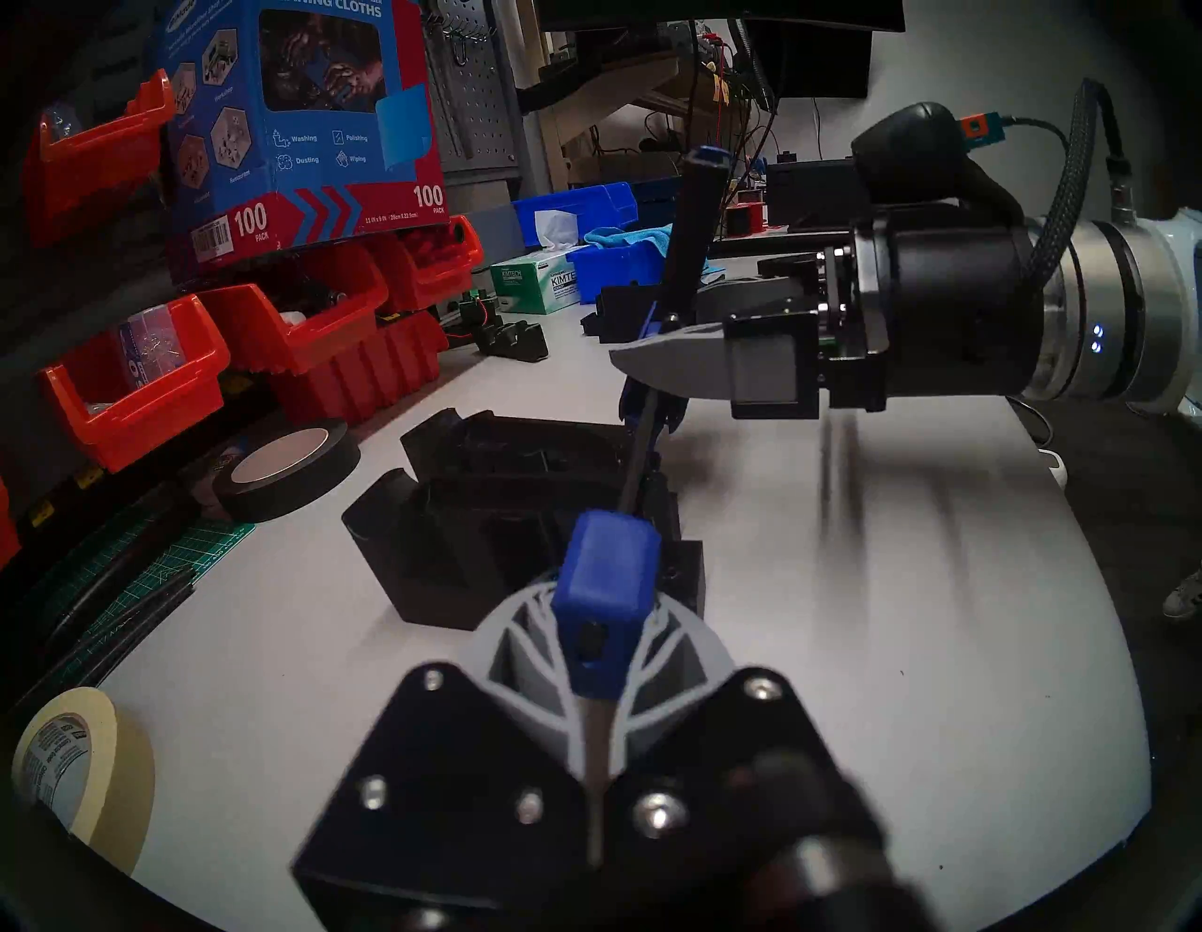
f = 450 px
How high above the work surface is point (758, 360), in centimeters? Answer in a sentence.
Its height is 8.1 cm.

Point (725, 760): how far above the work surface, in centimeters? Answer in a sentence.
Its height is 7.7 cm.

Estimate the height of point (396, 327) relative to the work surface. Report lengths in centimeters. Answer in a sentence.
Its height is 6.9 cm.

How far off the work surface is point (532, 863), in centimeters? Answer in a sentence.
Its height is 8.4 cm.

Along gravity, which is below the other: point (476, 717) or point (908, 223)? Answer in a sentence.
Point (476, 717) is lower.

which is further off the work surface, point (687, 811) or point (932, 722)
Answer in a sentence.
Point (687, 811) is higher.

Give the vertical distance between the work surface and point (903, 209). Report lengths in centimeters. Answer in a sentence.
It's 12.7 cm up.

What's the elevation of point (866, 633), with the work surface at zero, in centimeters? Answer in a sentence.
Its height is 0.0 cm.

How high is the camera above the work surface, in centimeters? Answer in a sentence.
It's 14.5 cm up.

